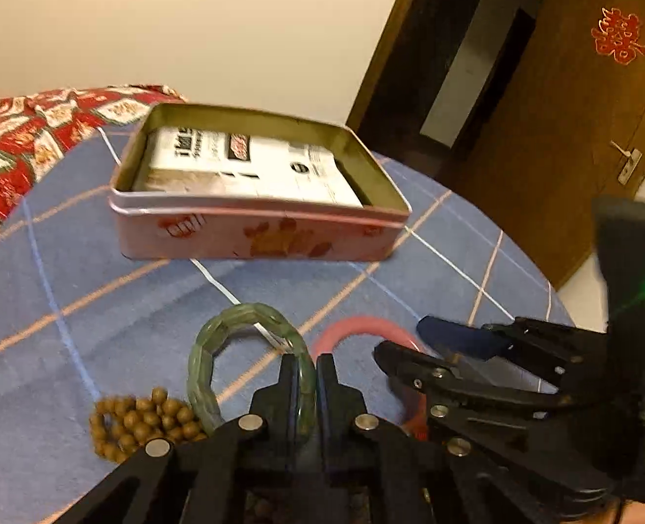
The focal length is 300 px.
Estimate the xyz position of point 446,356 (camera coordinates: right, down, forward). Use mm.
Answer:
(83, 61, 182)

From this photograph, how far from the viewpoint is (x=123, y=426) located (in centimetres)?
8.8

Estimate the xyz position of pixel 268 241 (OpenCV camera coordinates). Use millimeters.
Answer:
(-34, -13, 185)

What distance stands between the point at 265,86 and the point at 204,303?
1299 millimetres

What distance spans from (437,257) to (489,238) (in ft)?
0.39

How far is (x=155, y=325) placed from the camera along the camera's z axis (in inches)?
5.36

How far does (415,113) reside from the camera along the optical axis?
2736 millimetres

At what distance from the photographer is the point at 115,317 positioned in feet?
0.42

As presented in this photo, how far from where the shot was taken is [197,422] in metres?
0.11

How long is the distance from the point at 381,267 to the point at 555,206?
121.0cm

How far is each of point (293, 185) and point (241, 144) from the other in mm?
72

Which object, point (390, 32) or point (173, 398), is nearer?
point (173, 398)

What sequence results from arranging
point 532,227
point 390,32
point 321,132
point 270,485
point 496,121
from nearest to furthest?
point 270,485 → point 321,132 → point 390,32 → point 532,227 → point 496,121

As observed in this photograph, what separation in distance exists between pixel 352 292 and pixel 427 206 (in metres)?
0.18

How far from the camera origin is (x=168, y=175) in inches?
8.59

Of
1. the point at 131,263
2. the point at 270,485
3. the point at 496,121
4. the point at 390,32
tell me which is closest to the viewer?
the point at 270,485

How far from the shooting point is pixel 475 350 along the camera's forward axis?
0.523ft

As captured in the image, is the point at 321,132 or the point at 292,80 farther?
the point at 292,80

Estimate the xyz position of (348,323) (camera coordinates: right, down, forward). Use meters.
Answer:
(0.016, 0.037, 0.180)

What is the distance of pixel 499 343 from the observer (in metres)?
0.15

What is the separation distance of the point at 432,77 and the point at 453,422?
3.20 m

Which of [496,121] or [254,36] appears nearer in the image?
[254,36]

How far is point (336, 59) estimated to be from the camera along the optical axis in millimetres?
1088
